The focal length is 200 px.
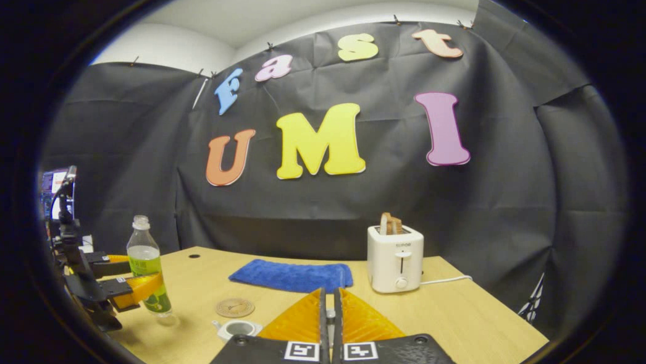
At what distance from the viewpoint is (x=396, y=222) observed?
0.468m

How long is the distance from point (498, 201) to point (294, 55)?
1181 millimetres

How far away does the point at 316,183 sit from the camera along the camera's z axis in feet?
2.285

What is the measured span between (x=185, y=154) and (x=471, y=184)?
1.321 meters

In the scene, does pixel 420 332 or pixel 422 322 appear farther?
pixel 422 322

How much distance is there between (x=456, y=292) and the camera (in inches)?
11.96

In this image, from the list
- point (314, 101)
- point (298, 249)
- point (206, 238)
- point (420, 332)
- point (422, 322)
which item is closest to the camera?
point (420, 332)

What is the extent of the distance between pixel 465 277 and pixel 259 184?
79.5 cm

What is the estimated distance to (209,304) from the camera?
31.6 cm

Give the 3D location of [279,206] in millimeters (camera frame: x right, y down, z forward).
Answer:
(-163, 100, 721)

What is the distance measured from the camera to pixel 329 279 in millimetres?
460

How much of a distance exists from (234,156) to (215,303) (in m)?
0.699

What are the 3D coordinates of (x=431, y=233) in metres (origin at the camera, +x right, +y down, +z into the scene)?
(0.356, 0.186, 0.560)

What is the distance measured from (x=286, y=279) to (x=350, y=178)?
0.411 meters

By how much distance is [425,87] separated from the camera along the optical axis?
57.7cm

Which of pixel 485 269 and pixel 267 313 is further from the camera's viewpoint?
pixel 485 269

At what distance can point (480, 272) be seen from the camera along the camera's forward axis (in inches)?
16.87

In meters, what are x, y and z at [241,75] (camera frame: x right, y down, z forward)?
(-0.511, -0.768, 0.995)

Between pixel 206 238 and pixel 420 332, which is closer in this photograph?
pixel 420 332

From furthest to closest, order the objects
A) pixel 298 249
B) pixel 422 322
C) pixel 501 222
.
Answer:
1. pixel 298 249
2. pixel 501 222
3. pixel 422 322

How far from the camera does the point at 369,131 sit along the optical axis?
653 millimetres

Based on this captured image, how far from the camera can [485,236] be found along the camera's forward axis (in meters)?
0.448

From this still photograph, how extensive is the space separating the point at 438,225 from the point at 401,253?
27.3 cm
